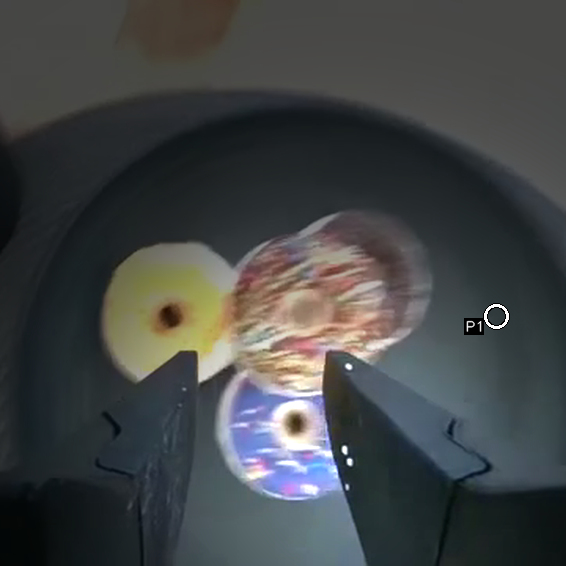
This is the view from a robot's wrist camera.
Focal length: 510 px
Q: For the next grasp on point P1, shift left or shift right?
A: Right
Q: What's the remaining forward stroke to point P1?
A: 7.9 cm
